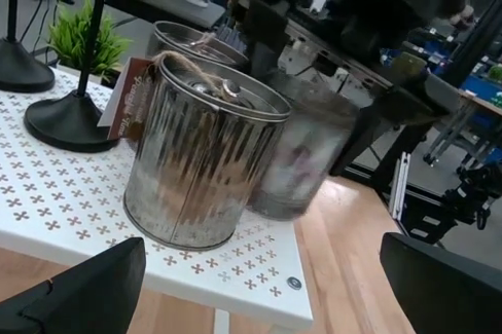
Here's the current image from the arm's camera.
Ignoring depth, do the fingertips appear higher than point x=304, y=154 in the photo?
no
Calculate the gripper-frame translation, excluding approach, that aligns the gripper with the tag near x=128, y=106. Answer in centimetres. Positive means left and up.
(6.8, 3.5)
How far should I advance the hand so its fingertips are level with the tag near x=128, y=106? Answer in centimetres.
9.6
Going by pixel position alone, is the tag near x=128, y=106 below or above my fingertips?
above
